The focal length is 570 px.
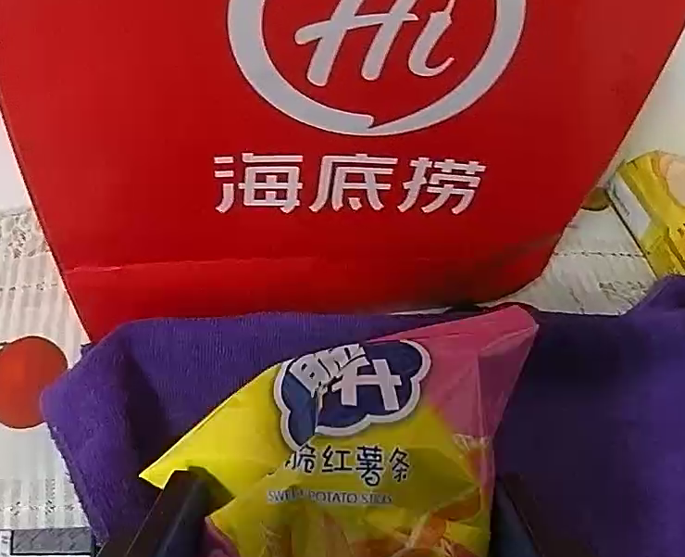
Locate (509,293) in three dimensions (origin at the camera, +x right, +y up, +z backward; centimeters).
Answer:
(8.5, -0.7, -28.0)

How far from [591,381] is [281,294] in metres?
0.147

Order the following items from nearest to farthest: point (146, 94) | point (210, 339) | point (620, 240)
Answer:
point (146, 94)
point (210, 339)
point (620, 240)

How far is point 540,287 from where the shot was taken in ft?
1.004

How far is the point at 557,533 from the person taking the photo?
8.2cm

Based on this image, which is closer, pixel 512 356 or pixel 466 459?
pixel 466 459

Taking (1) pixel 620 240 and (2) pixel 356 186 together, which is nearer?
(2) pixel 356 186

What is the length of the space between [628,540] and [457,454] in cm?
16.5

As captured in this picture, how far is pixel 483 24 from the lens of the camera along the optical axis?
0.151 m

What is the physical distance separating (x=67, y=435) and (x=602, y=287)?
29.2 centimetres

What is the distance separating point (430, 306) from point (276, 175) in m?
0.107

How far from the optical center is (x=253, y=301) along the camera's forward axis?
0.234 meters

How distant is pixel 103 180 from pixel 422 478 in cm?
14.3

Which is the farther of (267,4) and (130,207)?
(130,207)

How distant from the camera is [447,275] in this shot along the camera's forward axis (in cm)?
24.7

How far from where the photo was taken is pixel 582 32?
0.157 meters

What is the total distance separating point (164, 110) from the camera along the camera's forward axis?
0.160m

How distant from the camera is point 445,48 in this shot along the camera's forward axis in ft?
0.513

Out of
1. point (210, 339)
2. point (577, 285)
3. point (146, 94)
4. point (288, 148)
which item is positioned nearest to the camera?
point (146, 94)

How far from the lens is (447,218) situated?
0.219 meters

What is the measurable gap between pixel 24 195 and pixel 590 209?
0.361 m

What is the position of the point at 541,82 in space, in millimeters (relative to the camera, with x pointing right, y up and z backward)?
(65, 66, -172)

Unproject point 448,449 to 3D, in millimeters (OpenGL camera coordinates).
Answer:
(19, -31, -97)
